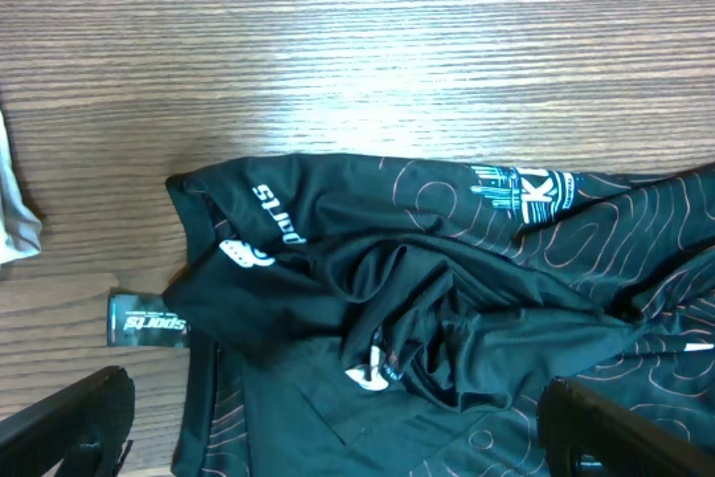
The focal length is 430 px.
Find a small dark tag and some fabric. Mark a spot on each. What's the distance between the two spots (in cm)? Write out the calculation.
Small dark tag: at (144, 325), depth ≈ 24.0 cm
Fabric: at (510, 276), depth ≈ 23.9 cm
Gap in the image plane ≈ 20.6 cm
Depth gap = 24.0 - 23.9 = 0.1 cm
Straight-line distance = √(gap in the image plane² + depth gap²) = √(20.6² + 0.1²) = 20.6 cm
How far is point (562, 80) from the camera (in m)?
0.251
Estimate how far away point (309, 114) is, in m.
0.234
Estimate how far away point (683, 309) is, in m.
0.275
